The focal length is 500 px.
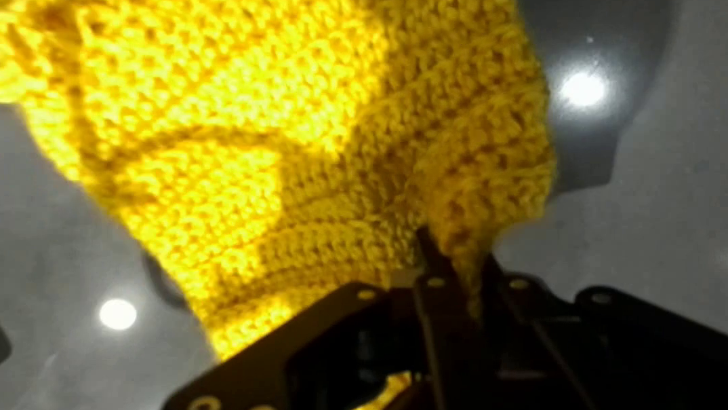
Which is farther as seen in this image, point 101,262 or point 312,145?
point 101,262

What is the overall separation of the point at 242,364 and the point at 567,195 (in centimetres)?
18.4

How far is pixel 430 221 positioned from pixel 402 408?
79 mm

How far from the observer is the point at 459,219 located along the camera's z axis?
146 millimetres

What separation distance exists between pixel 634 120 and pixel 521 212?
0.12 metres

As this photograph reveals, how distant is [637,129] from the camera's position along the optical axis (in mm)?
224

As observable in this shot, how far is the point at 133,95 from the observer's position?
17.0 cm

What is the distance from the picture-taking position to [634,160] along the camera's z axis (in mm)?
229

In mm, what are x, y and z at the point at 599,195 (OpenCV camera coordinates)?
(110, -5, 234)

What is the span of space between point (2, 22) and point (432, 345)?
165mm

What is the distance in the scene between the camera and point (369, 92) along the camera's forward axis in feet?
0.56

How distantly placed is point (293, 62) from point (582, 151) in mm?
137

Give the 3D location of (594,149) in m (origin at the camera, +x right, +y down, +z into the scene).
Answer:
(0.104, -0.025, 0.225)

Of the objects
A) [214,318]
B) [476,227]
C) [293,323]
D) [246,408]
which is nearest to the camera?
[246,408]

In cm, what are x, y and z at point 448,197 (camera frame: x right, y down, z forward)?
(2.6, -0.2, 15.1)

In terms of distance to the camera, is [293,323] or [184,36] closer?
[293,323]

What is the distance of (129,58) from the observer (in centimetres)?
16.7

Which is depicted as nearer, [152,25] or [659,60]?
[152,25]

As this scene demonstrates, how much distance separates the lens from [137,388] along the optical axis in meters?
0.24

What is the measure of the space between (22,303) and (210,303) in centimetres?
9.7

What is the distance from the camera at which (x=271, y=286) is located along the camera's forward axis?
183mm

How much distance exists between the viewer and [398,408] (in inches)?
3.51

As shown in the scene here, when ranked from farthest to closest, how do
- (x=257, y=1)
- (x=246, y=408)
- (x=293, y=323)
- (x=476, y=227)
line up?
(x=257, y=1) > (x=476, y=227) > (x=293, y=323) > (x=246, y=408)
